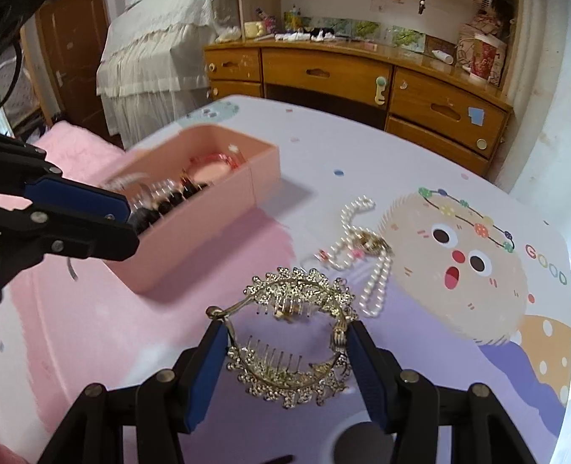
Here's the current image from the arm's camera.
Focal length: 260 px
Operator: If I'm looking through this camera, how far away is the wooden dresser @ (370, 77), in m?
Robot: 0.634 m
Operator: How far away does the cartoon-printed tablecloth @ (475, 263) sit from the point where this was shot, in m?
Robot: 0.191 m
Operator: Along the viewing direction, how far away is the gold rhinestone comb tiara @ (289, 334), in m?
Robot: 0.161 m
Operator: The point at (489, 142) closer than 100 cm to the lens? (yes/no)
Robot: yes
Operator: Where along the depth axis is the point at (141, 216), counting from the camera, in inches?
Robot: 9.1 in
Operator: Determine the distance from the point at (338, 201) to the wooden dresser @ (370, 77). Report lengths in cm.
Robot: 61.3 cm
